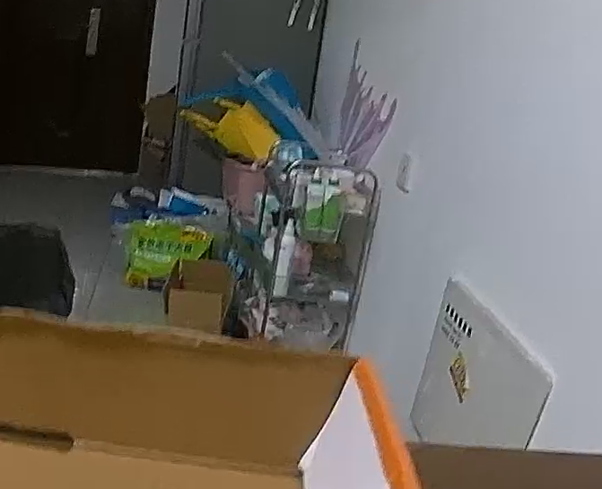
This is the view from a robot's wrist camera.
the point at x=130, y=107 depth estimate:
14.3 feet
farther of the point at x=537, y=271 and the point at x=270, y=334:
The point at x=270, y=334
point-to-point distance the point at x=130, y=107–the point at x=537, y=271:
12.5 feet
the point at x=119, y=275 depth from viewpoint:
8.6 feet
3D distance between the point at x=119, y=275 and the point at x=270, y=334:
3.2 feet
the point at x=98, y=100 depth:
14.1 feet
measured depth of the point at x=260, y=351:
1.0 feet
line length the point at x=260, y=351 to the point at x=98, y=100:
14.2 feet
